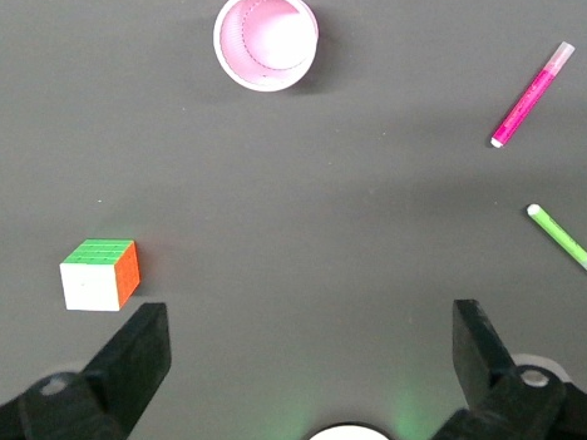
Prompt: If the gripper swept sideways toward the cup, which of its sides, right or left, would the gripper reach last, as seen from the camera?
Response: Left.

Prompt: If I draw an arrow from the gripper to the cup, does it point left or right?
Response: Left.

